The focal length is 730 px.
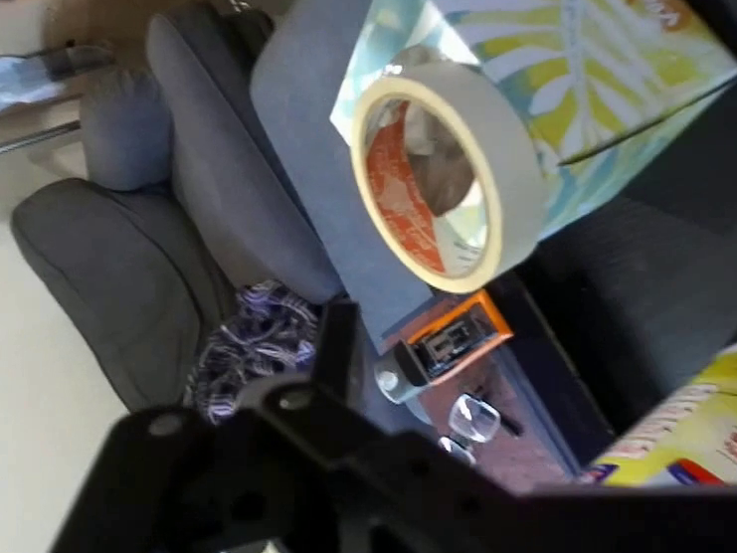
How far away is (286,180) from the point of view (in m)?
1.527

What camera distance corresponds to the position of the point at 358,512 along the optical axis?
9.5 cm

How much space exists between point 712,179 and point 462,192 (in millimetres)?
136

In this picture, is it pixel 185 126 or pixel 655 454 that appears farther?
pixel 185 126

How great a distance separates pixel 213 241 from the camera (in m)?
1.849

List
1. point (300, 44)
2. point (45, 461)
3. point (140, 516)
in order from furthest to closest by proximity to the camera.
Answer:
point (45, 461) > point (300, 44) > point (140, 516)

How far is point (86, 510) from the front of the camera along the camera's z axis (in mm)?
94

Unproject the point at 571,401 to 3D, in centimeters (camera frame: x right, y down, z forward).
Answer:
(14.1, 8.7, 49.9)

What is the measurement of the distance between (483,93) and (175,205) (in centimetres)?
184.7

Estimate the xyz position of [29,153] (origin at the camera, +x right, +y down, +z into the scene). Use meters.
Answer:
(-1.043, -0.382, 2.341)

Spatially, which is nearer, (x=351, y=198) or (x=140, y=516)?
(x=140, y=516)

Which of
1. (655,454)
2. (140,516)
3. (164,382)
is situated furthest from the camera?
(164,382)

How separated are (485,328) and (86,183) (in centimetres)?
182.7

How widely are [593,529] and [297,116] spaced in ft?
4.162

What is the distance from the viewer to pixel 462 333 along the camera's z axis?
483 millimetres

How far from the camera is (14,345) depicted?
221.5cm

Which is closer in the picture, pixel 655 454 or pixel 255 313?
pixel 655 454

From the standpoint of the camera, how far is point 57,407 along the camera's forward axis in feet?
7.254

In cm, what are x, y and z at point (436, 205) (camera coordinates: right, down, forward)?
(3.2, -3.3, 33.8)

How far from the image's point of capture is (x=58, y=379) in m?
2.229

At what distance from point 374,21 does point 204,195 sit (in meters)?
1.465

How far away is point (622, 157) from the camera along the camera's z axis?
31.7cm

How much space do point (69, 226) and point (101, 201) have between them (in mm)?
105
